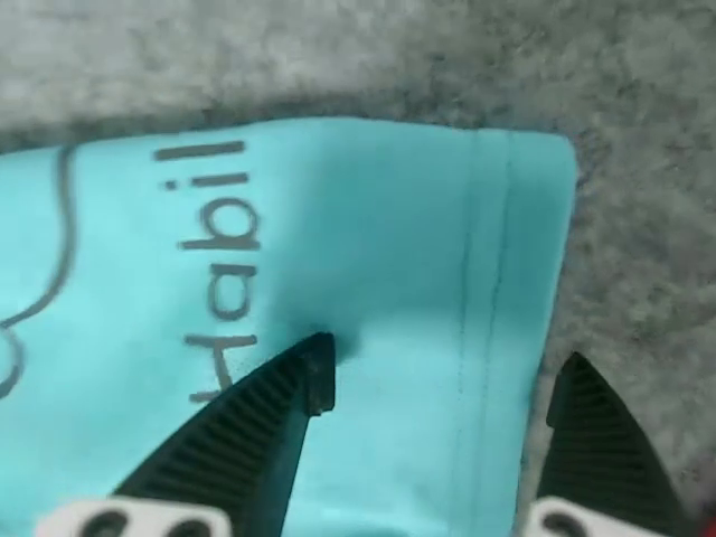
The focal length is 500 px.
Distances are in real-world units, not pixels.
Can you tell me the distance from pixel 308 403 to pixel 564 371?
6.0cm

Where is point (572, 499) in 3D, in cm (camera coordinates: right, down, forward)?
(3.2, 3.6, 8.0)

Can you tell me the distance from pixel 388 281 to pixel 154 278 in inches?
2.15

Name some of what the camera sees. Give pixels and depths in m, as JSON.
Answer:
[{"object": "teal shirt", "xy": [369, 247], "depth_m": 0.113}]

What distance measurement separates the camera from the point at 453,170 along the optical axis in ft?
0.342

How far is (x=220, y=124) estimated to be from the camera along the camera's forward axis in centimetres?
10.8

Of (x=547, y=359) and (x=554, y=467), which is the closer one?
(x=554, y=467)

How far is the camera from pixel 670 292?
0.392 feet

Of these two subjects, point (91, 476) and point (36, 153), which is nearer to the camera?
point (36, 153)

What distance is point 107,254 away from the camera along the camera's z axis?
0.116 metres

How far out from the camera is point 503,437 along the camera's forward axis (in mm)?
129

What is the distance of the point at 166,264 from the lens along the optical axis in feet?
0.383

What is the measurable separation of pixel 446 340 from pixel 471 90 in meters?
0.056

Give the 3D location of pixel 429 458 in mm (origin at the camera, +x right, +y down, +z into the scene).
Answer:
(16, 50, 132)

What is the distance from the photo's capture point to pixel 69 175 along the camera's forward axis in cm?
10.8

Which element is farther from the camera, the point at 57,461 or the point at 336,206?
the point at 57,461

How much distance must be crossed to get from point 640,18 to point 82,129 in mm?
116

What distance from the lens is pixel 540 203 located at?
105 mm
